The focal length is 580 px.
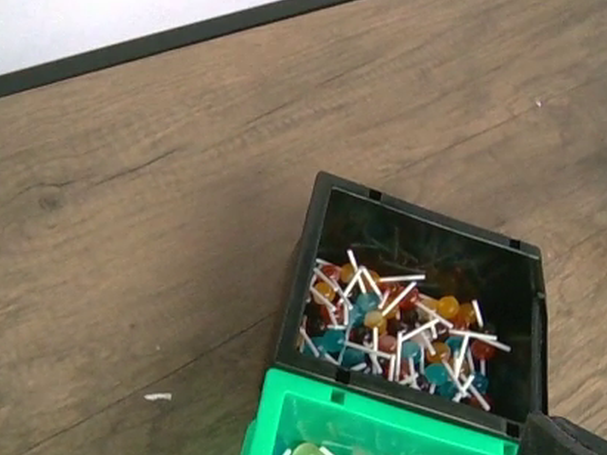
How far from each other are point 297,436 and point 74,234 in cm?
18.5

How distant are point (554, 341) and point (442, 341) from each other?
0.098 metres

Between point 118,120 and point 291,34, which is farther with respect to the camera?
point 291,34

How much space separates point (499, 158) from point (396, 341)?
0.212 metres

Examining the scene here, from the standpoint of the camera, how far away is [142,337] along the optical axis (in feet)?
1.110

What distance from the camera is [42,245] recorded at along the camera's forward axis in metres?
0.347

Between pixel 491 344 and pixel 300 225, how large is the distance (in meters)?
0.148

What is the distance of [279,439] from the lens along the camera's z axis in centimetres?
32.5

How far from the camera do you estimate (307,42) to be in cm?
50.4

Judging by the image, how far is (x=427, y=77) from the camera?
1.720 feet

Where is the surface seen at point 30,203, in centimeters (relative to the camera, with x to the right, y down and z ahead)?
(-17.6, -1.6, 35.8)

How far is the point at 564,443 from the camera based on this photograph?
8.5 cm

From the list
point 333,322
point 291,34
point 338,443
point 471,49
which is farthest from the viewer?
point 471,49

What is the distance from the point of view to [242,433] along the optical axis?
0.329m

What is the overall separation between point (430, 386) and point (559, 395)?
104 millimetres

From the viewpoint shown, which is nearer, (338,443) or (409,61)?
(338,443)

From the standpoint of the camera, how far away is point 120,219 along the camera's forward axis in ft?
1.219

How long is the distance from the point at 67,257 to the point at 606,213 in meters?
0.429

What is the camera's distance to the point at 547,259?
46.1 centimetres

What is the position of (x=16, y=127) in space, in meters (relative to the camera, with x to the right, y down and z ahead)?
(-0.197, -0.069, 0.382)

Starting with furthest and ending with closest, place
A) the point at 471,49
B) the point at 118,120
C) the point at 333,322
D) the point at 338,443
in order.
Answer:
the point at 471,49
the point at 118,120
the point at 333,322
the point at 338,443

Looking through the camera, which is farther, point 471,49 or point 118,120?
point 471,49

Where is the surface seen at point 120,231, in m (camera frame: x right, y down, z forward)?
(-0.119, 0.002, 0.368)
